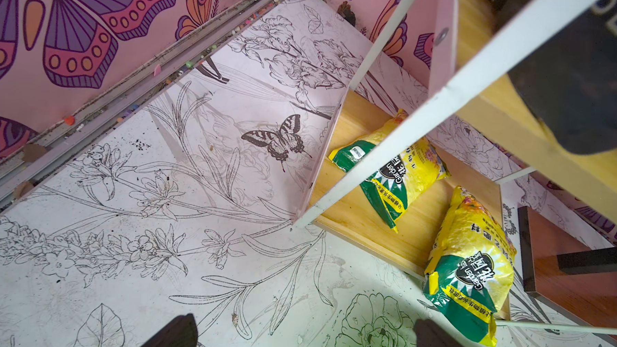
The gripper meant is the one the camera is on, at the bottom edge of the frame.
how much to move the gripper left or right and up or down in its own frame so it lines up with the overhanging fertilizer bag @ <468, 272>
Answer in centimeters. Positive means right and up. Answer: 17.0, -8.4
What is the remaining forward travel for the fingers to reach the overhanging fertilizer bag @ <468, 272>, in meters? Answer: 0.120
